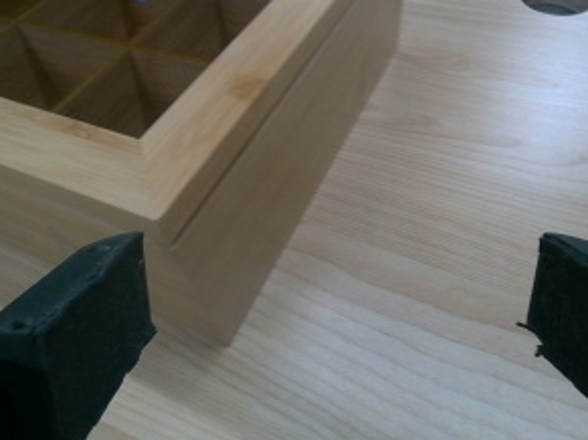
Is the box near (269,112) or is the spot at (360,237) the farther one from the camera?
Of the box near (269,112) and the spot at (360,237), the more distant from the viewpoint is the spot at (360,237).
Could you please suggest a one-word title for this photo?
Woodgrain
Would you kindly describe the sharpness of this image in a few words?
Somewhat soft and slightly grainy
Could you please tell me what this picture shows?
A light wooden box with divided compartments sits on a pale wood-grain surface, with two dark gripper fingers at the left and right edges of the view.
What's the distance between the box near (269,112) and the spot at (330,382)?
The distance from the box near (269,112) to the spot at (330,382) is 106 millimeters.
